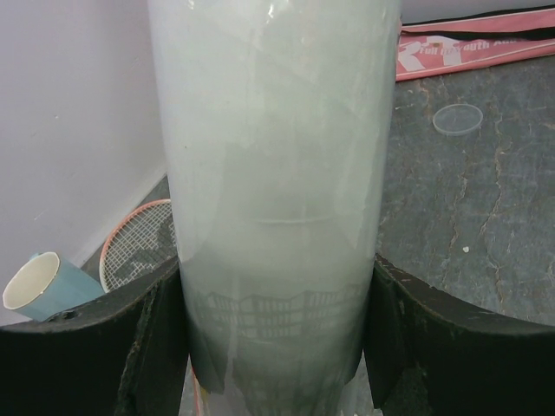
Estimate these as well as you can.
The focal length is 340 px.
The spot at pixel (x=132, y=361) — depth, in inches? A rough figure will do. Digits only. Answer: 3
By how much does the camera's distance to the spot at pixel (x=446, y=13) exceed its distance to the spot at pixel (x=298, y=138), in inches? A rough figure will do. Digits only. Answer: 23
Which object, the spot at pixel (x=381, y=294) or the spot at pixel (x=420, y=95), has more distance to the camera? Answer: spot at pixel (x=420, y=95)
